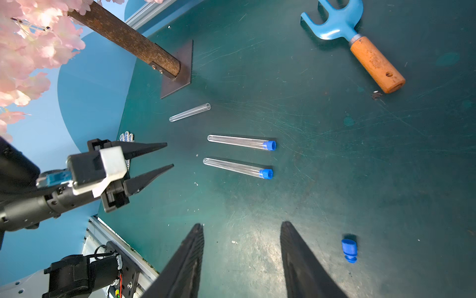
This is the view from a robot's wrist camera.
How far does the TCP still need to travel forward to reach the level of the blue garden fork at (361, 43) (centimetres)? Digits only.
19.8
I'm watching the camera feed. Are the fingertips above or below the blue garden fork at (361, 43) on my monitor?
Below
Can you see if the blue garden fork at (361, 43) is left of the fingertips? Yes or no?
No
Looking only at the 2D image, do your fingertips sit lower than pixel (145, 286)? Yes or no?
No
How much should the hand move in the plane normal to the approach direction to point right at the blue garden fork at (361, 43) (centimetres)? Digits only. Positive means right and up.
[16.7, 9.5]
